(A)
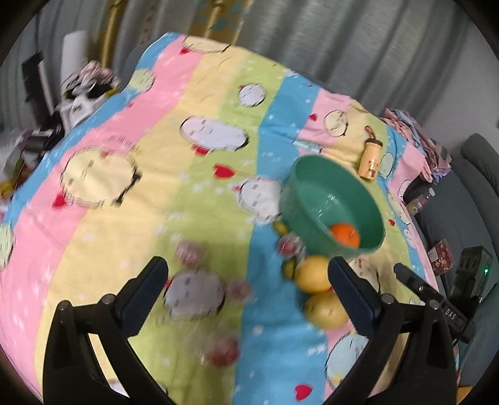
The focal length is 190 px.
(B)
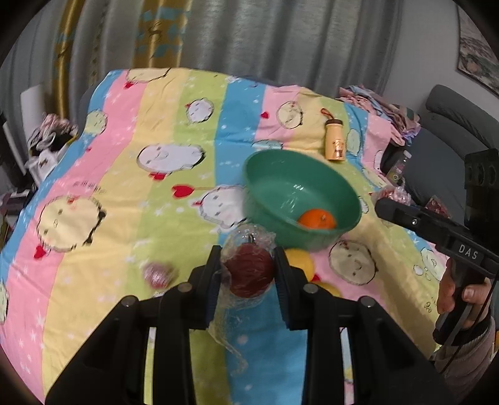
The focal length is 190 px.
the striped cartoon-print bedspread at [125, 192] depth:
296 millimeters
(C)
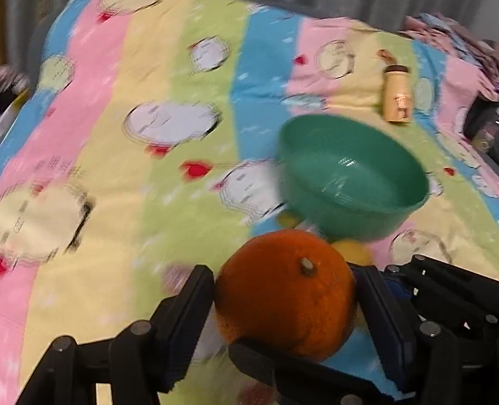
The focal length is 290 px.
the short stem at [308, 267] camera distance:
104 millimeters
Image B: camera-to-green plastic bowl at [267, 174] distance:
369 millimeters
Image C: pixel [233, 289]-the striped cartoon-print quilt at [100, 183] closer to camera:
pixel [233, 289]
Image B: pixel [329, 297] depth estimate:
69 millimeters
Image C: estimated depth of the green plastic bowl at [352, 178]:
420 millimeters
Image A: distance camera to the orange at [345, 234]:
274 millimeters
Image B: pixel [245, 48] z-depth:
714 millimeters
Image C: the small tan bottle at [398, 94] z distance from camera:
562 millimeters
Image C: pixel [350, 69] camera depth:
581 millimeters
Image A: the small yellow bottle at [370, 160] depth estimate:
524 millimeters
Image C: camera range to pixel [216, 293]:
115 millimeters
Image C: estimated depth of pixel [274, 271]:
104 millimeters
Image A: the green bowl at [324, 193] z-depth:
389 millimeters
